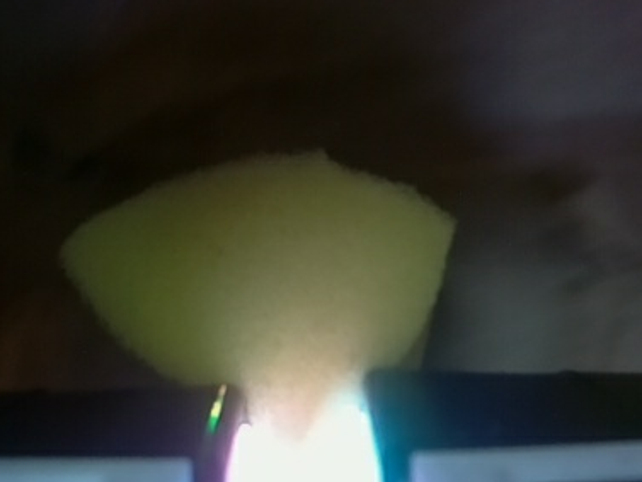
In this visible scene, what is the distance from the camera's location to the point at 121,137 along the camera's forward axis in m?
0.119

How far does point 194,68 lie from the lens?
10.8cm

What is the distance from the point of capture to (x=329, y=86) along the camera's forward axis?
0.112 metres

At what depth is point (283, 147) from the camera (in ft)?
0.396

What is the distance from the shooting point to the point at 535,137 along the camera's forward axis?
118 mm

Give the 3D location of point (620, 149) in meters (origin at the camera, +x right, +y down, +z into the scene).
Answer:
(0.061, -0.019, 0.116)

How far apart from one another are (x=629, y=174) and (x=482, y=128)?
0.031 meters

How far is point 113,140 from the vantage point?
0.393 ft

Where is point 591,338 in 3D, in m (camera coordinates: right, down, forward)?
(0.050, 0.018, 0.106)

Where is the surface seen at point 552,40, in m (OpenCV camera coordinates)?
(0.043, -0.037, 0.104)

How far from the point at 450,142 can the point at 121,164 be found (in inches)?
2.84

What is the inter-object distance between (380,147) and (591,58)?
0.043 metres

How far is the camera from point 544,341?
107 mm

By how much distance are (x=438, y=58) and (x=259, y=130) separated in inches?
1.53

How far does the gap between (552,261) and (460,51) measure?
44 mm

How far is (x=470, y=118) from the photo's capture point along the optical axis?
11.7cm

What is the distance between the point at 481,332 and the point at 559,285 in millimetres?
18

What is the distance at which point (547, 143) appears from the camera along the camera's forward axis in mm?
118
